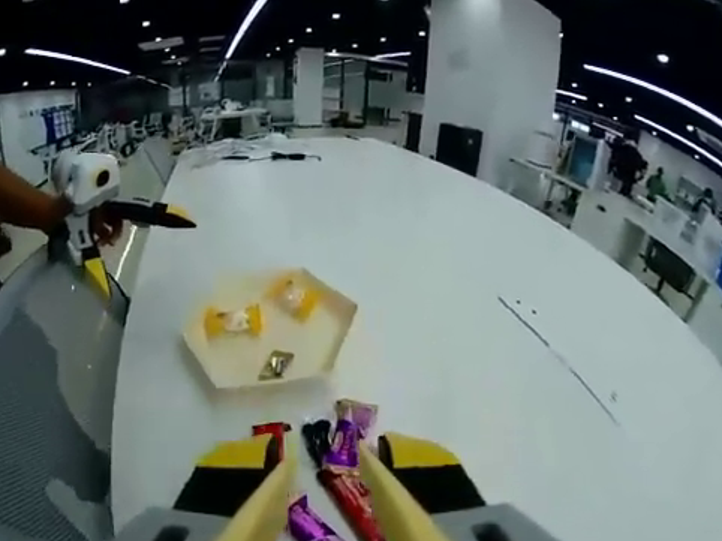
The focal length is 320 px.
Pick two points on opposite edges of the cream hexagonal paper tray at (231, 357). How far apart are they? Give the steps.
Real span ~ 21.0 cm
Edge pixels: (185, 338), (353, 317)
Span in the image = sqrt((353 - 185)**2 + (338 - 317)**2) = 169 px
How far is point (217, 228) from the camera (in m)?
0.641
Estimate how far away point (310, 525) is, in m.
0.200
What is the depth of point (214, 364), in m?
0.342
